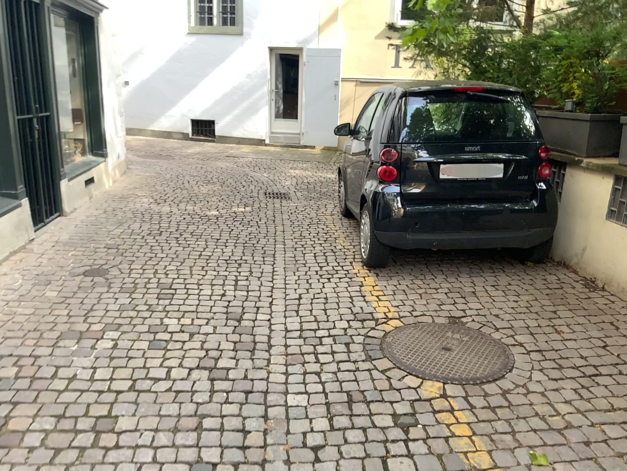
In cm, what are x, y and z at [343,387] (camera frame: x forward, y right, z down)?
(266, 18, 77)

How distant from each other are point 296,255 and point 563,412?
2.79 m

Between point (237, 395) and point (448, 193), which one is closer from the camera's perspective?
point (237, 395)

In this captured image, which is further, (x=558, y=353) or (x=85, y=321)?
(x=85, y=321)

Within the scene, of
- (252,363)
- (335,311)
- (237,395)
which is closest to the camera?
(237,395)

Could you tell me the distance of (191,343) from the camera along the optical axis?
10.0 feet

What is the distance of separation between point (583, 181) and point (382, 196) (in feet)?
5.27

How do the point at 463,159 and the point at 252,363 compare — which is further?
the point at 463,159

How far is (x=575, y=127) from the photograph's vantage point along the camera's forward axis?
4.33m

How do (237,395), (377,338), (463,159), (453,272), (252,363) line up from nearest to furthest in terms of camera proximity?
(237,395) → (252,363) → (377,338) → (463,159) → (453,272)

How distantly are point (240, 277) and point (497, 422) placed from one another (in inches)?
92.9

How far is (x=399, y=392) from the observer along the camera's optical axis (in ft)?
8.56

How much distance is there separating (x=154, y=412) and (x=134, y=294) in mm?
1468

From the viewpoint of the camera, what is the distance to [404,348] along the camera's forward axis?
3047 millimetres

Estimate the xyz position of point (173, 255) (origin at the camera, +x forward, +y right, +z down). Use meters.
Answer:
(4.61, -1.19, 0.17)

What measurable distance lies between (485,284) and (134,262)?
284 centimetres

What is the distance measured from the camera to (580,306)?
11.7 ft

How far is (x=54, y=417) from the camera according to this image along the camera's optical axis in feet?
7.59

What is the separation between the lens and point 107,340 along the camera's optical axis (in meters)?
3.02

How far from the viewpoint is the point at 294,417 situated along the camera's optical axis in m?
2.41

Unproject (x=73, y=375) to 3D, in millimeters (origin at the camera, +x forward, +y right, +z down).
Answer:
(2643, -1193, 708)

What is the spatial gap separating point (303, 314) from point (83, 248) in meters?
2.31

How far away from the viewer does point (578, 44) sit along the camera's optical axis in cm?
421
